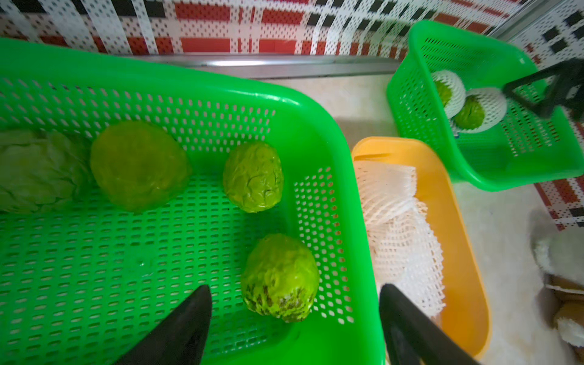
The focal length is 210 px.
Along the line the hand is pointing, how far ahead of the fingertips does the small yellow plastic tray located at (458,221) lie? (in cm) 15.6 cm
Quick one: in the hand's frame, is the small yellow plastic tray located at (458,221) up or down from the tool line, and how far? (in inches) 3.1 in down
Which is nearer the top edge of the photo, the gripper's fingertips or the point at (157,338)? the gripper's fingertips
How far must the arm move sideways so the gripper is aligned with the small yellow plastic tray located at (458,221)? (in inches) 8.5 in to the right
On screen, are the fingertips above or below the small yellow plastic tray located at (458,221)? below
